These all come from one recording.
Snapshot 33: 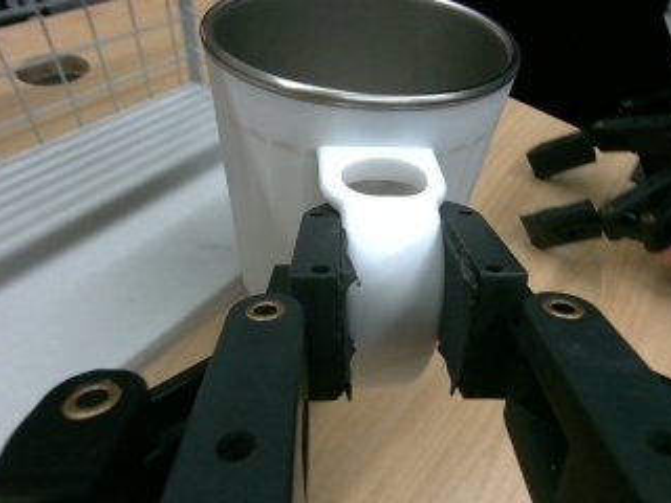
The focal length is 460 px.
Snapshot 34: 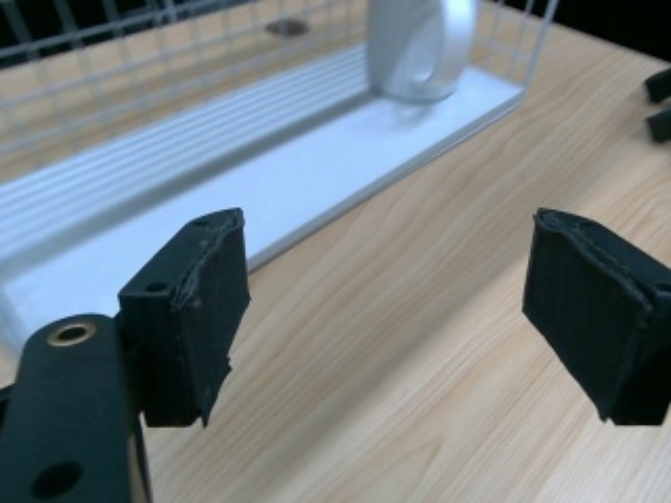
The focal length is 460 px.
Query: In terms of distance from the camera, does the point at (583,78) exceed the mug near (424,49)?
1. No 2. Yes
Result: 2.
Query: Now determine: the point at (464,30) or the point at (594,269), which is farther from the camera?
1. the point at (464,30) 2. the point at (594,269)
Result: 1.
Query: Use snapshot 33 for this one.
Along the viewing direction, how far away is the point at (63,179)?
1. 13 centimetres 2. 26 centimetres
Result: 2.
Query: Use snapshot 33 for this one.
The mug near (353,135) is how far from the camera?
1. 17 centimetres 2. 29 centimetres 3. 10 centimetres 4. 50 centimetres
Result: 3.
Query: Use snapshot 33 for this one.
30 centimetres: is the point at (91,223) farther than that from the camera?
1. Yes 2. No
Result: 2.
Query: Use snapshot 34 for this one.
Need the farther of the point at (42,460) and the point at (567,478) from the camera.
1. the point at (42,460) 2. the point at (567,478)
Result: 2.
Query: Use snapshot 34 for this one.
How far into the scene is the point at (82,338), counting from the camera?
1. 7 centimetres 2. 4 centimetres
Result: 1.
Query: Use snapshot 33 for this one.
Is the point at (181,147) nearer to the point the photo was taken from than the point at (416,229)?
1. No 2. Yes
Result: 1.
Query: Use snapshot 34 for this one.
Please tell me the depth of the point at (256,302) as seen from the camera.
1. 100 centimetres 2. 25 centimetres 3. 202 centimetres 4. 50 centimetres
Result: 2.
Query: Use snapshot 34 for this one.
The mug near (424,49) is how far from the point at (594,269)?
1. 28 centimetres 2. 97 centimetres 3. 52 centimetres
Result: 1.
